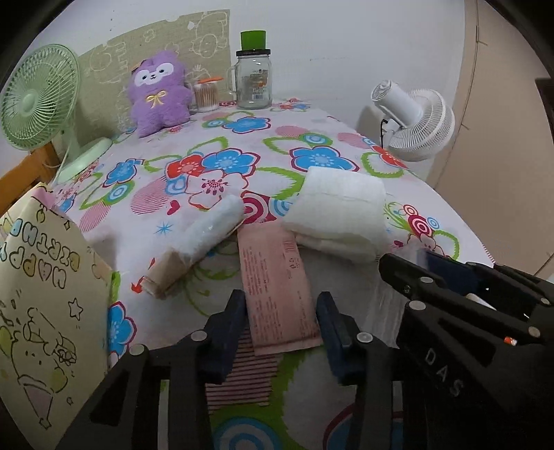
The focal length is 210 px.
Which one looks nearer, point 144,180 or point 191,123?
point 144,180

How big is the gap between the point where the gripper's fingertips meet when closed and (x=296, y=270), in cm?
2.1

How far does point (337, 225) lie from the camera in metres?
0.137

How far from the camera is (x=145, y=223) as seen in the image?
17.6 centimetres

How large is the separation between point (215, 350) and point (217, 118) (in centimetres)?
42.8

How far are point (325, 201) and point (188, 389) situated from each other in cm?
13.9

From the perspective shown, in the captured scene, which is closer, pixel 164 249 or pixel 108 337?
pixel 108 337

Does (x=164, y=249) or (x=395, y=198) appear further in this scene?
(x=395, y=198)

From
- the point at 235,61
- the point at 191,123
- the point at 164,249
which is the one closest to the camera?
the point at 164,249

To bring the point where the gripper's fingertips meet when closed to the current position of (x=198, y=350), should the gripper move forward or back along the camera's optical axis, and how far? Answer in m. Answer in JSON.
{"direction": "back", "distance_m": 0.062}

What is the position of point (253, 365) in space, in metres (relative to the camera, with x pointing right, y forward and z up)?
(-0.015, 0.105, -0.069)

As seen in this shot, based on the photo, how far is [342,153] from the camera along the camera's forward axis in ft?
0.853

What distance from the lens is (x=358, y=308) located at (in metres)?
0.127

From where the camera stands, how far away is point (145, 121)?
0.322 meters

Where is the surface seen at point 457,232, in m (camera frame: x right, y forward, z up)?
(0.196, 0.172, 0.011)

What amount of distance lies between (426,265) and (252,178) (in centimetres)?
18.1

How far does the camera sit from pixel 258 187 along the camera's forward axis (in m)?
0.206

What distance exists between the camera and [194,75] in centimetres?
39.3

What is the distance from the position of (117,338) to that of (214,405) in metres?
0.082

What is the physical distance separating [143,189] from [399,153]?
0.702 metres

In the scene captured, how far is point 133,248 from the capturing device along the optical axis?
0.157 metres

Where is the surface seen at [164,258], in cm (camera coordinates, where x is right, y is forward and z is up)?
(-7.3, 12.2, -1.0)

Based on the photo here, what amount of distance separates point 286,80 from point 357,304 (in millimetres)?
624

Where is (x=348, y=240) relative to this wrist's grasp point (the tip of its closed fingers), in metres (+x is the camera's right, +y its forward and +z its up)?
(0.046, 0.004, 0.036)

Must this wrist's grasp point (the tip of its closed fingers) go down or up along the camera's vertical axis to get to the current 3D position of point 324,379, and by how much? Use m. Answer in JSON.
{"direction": "down", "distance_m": 0.042}

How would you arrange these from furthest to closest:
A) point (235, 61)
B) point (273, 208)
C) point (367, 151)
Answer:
point (235, 61), point (367, 151), point (273, 208)

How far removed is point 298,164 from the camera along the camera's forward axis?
23.6 centimetres
